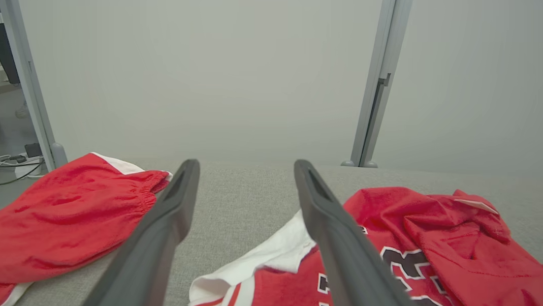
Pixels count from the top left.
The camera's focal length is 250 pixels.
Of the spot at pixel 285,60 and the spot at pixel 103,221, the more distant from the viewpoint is the spot at pixel 285,60.
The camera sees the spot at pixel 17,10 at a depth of 60.3 cm.
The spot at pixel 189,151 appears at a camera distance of 77.5 cm.
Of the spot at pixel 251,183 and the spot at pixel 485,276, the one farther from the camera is the spot at pixel 251,183.
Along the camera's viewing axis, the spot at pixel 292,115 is 72.0 cm out.
